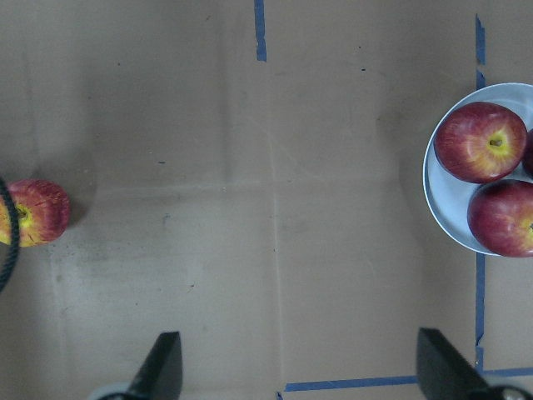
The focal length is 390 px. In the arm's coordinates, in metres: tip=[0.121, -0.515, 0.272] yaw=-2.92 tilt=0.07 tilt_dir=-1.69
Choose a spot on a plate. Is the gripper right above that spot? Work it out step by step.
Plate: pixel (448, 195)
Where the gripper would land: (275, 243)
Error right in the picture ≈ 0.190 m
Error up in the picture ≈ 0.050 m
Picture right, in the arm's axes = (cos(yaw), sin(yaw)) = (cos(-2.92), sin(-2.92)) = (-0.976, -0.220)
Picture up, in the arm's axes = (-sin(yaw), cos(yaw)) = (0.220, -0.976)
Move = error right * picture right + error up * picture up = 0.190 * (-0.976, -0.220) + 0.050 * (0.220, -0.976) = (-0.174, -0.091) m
Target = tip + move = (0.121, -0.515) + (-0.174, -0.091) = (-0.053, -0.606) m
Length of the move = sqrt((-0.174)^2 + (-0.091)^2) = 0.196 m
Lined up (within 0.02 m)? 0.196 >= 0.02, so no
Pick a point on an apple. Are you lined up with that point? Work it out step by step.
Apple: pixel (480, 141)
Where the gripper would land: (275, 243)
Error right in the picture ≈ 0.187 m
Error up in the picture ≈ 0.100 m
Picture right, in the arm's axes = (cos(yaw), sin(yaw)) = (cos(-2.92), sin(-2.92)) = (-0.976, -0.220)
Picture up, in the arm's axes = (-sin(yaw), cos(yaw)) = (0.220, -0.976)
Move = error right * picture right + error up * picture up = 0.187 * (-0.976, -0.220) + 0.100 * (0.220, -0.976) = (-0.161, -0.139) m
Target = tip + move = (0.121, -0.515) + (-0.161, -0.139) = (-0.040, -0.654) m
Length of the move = sqrt((-0.161)^2 + (-0.139)^2) = 0.213 m
Lined up (within 0.02 m)? 0.213 >= 0.02, so no
